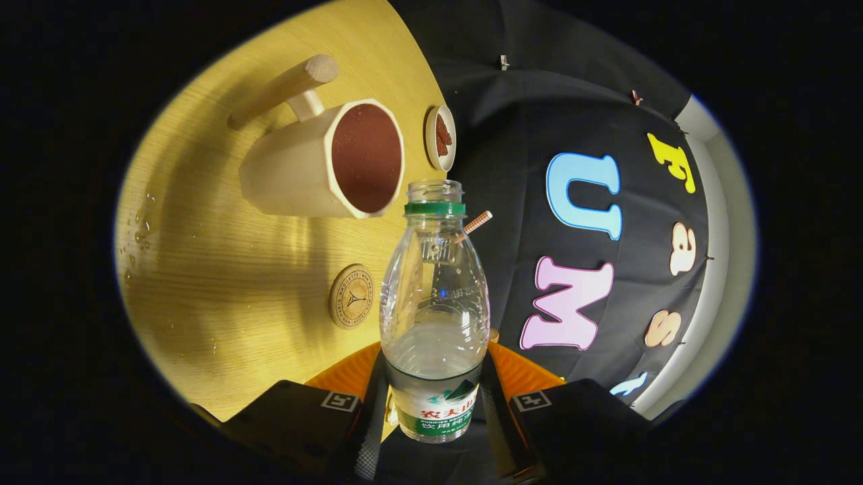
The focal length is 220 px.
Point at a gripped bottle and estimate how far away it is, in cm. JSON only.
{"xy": [435, 296], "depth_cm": 9.6}
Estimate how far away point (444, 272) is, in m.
0.097
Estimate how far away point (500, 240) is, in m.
0.667
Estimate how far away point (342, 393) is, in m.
0.067
